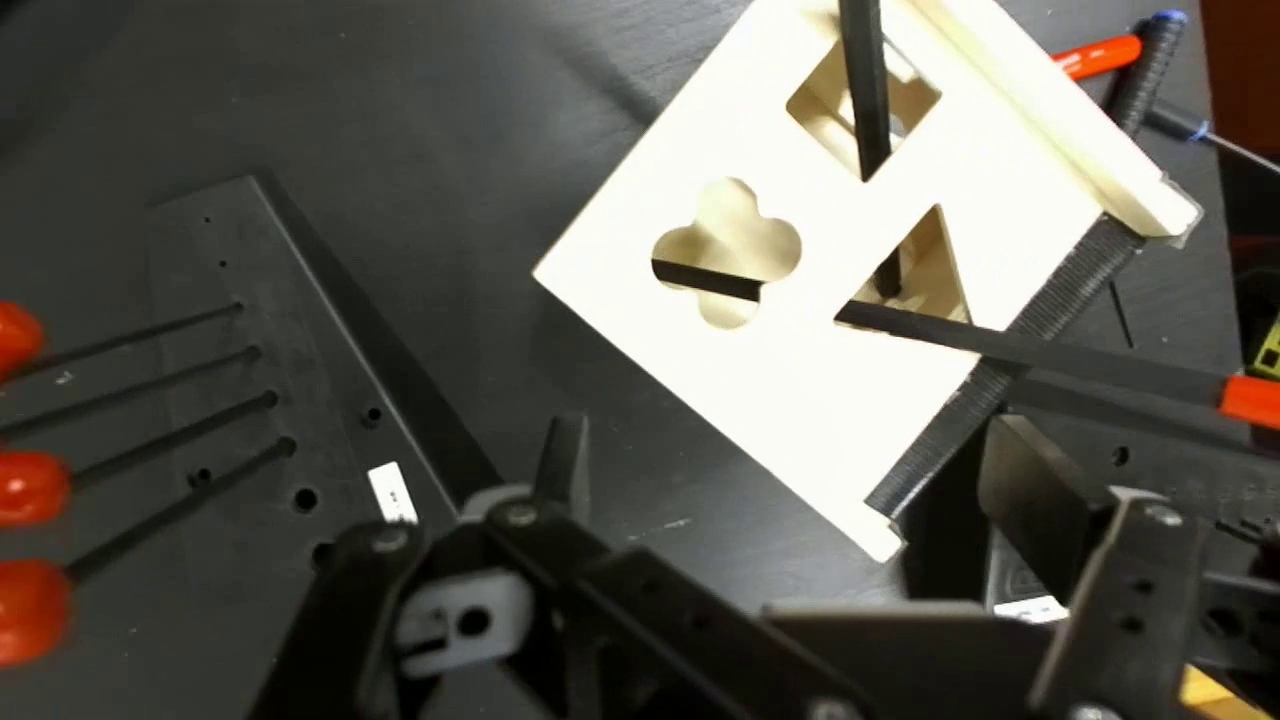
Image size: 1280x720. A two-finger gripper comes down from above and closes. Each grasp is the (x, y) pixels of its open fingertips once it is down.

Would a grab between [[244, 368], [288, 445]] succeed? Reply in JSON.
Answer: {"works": false, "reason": "slips"}

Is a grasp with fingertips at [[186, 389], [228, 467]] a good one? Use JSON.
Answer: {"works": true}

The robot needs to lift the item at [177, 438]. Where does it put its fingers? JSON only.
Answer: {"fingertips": [[197, 393], [225, 456]]}

